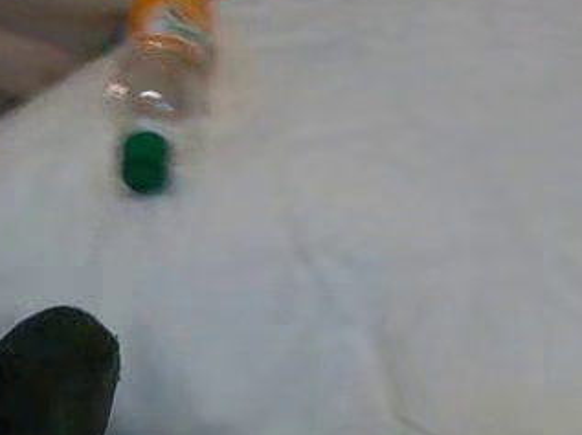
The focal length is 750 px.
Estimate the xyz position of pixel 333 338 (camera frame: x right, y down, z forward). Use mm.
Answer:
(19, 55, 336)

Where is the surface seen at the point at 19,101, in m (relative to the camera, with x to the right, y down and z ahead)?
(-0.193, -0.081, 0.542)

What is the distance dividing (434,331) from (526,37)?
0.915 feet

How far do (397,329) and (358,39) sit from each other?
0.884 feet

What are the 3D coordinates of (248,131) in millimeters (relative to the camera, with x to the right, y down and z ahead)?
(-25, -51, 454)

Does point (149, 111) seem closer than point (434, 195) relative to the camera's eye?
No

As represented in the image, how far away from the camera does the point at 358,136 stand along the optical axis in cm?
44.0

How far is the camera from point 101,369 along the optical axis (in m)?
0.096

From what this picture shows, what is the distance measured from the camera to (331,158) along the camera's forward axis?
0.426 m

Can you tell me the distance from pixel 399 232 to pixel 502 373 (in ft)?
0.312

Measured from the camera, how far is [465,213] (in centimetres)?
38.1

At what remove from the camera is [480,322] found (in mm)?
327

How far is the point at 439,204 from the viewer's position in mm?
387

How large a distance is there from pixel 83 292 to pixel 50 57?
9.56 inches

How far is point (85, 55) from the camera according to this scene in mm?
578

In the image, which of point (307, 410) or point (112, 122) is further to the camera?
point (112, 122)

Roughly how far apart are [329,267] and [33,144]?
8.60 inches

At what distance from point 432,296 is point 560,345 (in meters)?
0.061

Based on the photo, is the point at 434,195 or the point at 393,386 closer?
the point at 393,386

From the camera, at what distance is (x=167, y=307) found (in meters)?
0.364

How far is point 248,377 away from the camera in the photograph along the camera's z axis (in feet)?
1.098

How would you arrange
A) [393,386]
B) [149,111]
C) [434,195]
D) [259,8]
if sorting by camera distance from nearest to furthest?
[393,386] → [434,195] → [149,111] → [259,8]

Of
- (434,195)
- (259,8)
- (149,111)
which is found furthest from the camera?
(259,8)
